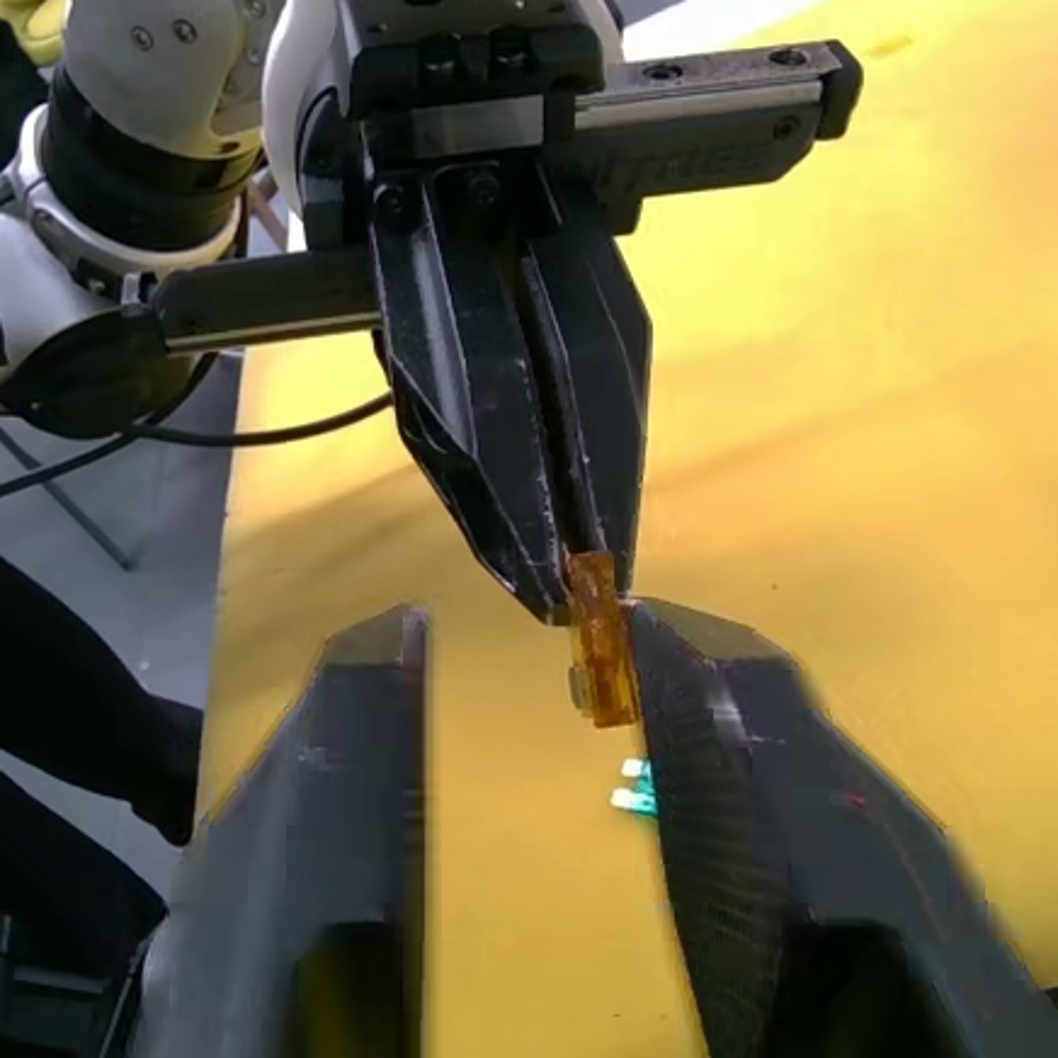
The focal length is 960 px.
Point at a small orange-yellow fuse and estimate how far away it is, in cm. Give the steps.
Position in the image: (595, 639)
Opposite edges: (585, 552), (608, 727)
Size in the image = sqrt((608 - 585)**2 + (727 - 552)**2) = 177 px
Real size ~ 2.0 cm
Distance from the camera = focal length * real size / size in the image = 960 * 2.0 / 177 = 10.8 cm
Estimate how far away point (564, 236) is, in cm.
14.2
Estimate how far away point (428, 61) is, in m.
0.137
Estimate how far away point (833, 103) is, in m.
0.156
